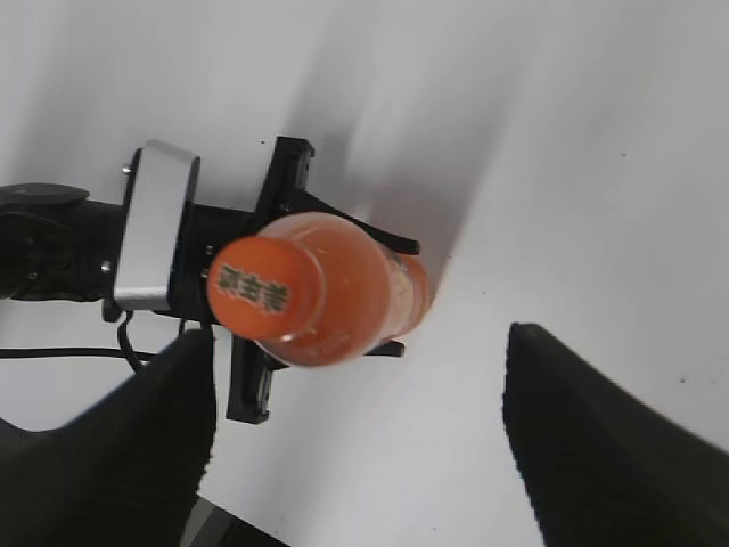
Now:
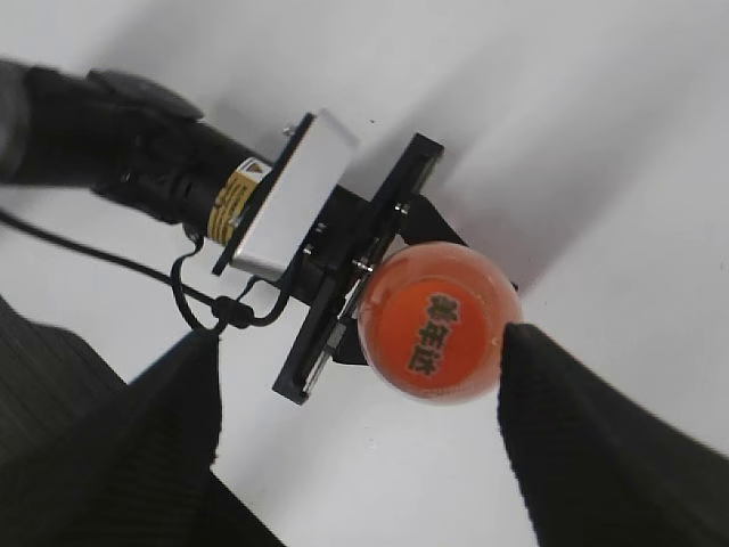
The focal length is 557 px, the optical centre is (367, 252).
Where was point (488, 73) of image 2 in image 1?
[344, 58]
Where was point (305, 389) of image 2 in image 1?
[259, 406]
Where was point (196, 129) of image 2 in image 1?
[83, 208]
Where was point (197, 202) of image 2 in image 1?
[102, 271]
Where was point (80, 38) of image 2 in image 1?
out of view
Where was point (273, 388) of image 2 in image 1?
[228, 416]
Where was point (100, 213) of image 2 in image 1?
[56, 320]
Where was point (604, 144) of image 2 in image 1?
[469, 79]
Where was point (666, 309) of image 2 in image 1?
[583, 206]
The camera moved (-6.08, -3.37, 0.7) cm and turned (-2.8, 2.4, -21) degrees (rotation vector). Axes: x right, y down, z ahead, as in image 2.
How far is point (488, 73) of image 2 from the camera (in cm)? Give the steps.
In image 1: (344, 58)
Lens distortion: small
Without the rotation = (344, 58) rotated by (2.8, -2.4, 21) degrees = (398, 28)
Shift in x = 398 − 488 = -90 px
Pixels from centre = 398 − 367 = 31 px
Depth = (focal length × move right − pixels from centre × move ahead) / shift = (557 × (-6.08) − 31 × 0.7) / (-90) = (-3386.56 − 21.7) / (-90) = -3408.26 / (-90) = 37.9 cm
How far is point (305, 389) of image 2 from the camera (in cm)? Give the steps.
In image 1: (259, 406)
Lens distortion: small
Without the rotation = (259, 406) rotated by (2.8, -2.4, 21) degrees = (193, 326)
Shift in x = 193 − 305 = -112 px
Pixels from centre = 193 − 367 = -174 px
Depth = (focal length × move right − pixels from centre × move ahead) / shift = (557 × (-6.08) − (-174) × 0.7) / (-112) = (-3386.56 − (-121.8)) / (-112) = -3264.76 / (-112) = 29.1 cm
